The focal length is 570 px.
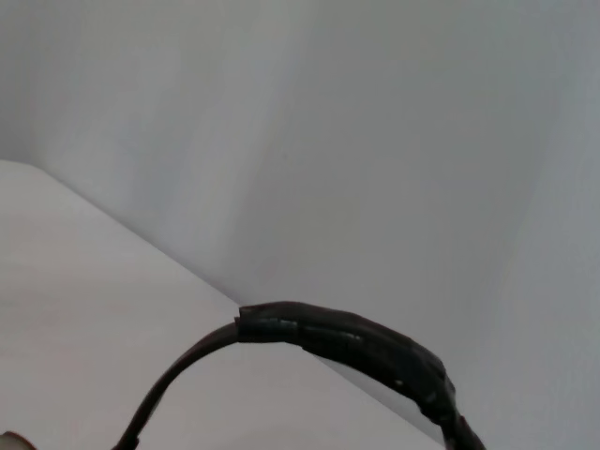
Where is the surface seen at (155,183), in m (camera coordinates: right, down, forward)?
(-0.176, -0.050, 0.661)

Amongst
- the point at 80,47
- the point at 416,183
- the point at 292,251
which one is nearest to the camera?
the point at 416,183

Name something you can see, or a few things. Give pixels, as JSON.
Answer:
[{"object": "handle", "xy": [352, 339]}]

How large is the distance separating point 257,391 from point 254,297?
16.0cm

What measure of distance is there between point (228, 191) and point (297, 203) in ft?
0.304

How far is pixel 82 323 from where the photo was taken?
429 mm

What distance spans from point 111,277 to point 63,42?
1.360ft

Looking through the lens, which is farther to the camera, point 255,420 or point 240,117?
point 240,117

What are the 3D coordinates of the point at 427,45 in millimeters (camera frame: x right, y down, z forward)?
(95, -144, 453)

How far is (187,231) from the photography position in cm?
62.6

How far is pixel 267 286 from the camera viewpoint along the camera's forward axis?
0.557 meters

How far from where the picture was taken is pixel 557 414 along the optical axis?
1.311ft

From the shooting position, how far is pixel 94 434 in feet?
1.034

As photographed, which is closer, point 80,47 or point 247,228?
point 247,228

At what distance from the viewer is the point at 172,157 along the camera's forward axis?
64.4 cm

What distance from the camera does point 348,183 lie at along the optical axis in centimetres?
49.9

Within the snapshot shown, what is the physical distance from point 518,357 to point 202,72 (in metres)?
0.421

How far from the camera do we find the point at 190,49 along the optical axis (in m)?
0.622
